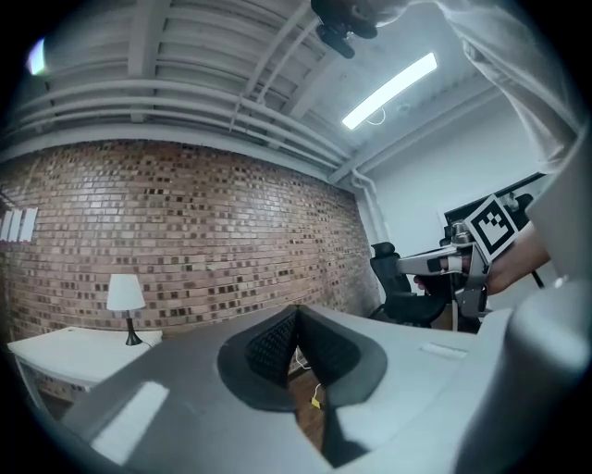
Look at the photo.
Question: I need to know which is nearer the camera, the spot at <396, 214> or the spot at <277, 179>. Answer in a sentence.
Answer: The spot at <277, 179> is closer.

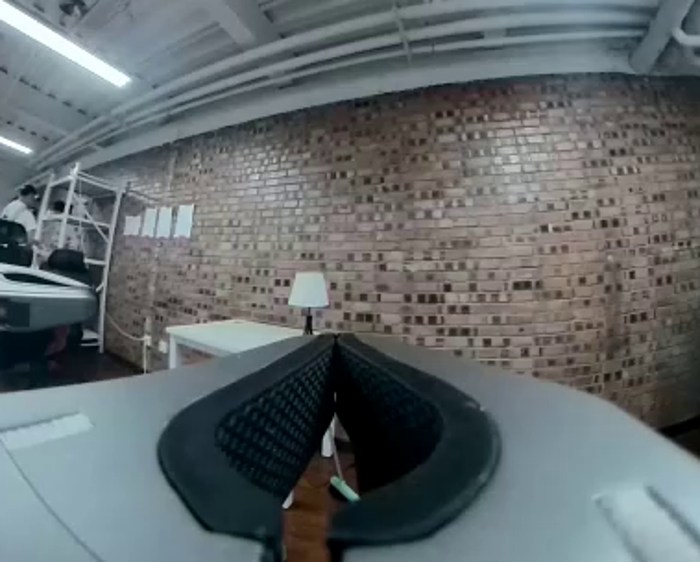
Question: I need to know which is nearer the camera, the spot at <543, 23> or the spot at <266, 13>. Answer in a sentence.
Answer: The spot at <543, 23> is closer.

